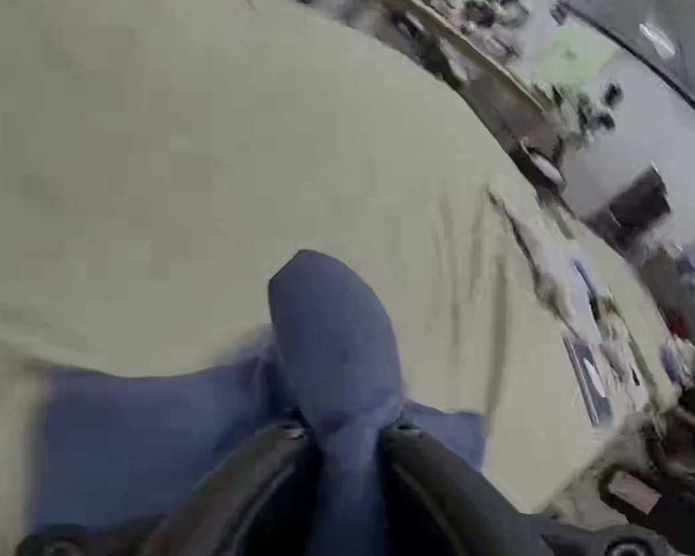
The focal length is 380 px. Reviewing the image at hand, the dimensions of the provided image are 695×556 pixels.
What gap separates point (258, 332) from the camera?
0.805 feet

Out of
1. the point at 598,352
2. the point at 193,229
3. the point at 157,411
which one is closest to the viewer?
the point at 157,411

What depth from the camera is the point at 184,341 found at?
210 millimetres

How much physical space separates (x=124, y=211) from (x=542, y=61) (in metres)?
5.932

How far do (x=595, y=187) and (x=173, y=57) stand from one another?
5.068m

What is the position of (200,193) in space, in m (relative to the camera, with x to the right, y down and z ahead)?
(-0.116, -0.065, 0.276)

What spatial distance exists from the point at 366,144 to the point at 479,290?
0.803 ft

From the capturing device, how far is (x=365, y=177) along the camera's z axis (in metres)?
0.438

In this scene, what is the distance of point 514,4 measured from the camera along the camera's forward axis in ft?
11.010

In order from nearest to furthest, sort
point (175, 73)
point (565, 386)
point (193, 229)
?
point (193, 229), point (175, 73), point (565, 386)

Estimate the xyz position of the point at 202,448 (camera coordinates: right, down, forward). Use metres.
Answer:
(-0.054, 0.066, 0.128)

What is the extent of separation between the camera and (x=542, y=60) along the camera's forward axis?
4.354m

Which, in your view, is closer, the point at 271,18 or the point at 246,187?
the point at 246,187

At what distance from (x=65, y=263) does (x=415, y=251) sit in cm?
33.5

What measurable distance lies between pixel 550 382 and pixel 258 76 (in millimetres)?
553

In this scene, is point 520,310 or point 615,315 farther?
point 615,315

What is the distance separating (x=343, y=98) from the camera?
21.29 inches

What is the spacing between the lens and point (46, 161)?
19.9 cm

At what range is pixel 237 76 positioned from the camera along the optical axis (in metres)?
0.402

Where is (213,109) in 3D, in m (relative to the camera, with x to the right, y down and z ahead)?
(-0.137, -0.169, 0.340)

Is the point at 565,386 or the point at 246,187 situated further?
the point at 565,386

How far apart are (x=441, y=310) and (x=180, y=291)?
0.258m

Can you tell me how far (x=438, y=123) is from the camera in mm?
769
